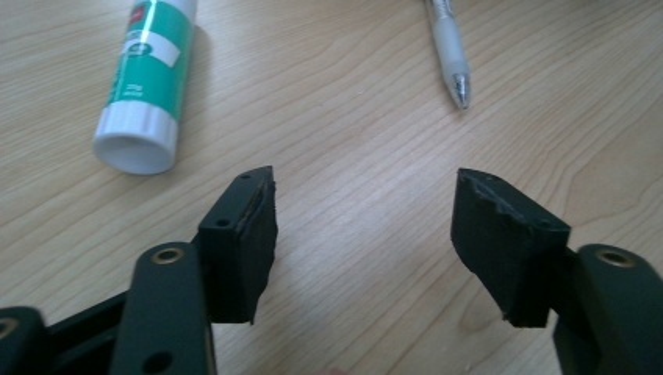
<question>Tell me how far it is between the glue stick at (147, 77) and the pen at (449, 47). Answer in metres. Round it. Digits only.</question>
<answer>0.13</answer>
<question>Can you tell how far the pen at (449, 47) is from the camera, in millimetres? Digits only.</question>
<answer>157</answer>
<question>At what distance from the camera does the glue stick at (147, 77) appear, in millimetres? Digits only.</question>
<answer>120</answer>
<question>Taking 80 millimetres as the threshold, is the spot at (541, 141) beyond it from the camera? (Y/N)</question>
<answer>Y</answer>
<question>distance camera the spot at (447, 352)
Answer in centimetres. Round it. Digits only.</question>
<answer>10</answer>
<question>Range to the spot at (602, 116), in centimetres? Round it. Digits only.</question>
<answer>15</answer>
